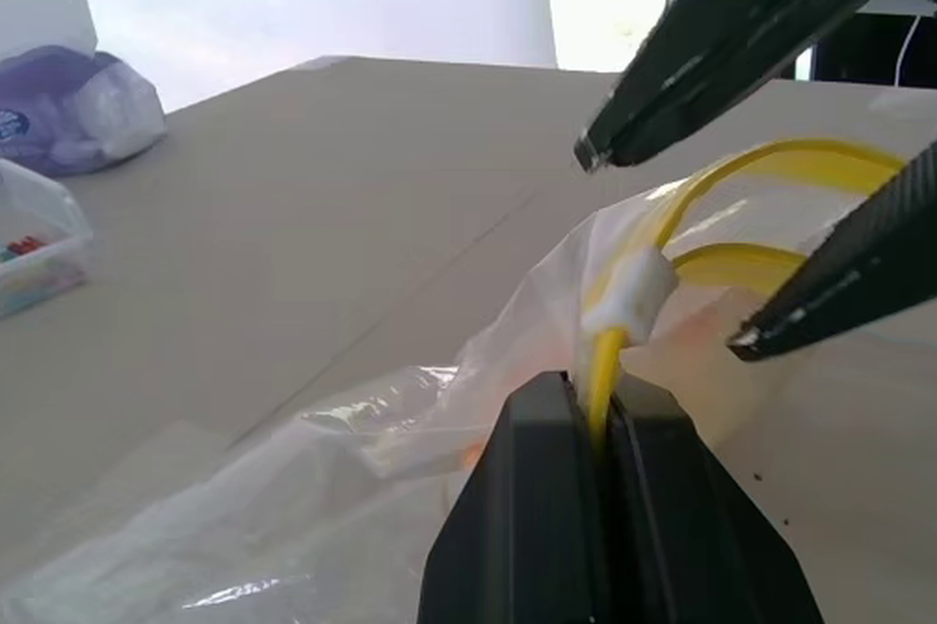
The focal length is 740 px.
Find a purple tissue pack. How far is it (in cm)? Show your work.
Pixel: (52, 108)
Endpoints: (22, 52), (63, 175)
Span in pixels = √((63 - 22)² + (175 - 52)²) = 130 px
Actual span ≈ 9.6 cm
Distance = focal length · actual span / span in pixels = 740 · 9.6 / 130 = 54.6 cm
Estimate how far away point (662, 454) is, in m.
0.071
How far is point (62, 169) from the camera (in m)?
0.594
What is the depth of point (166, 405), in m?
0.307
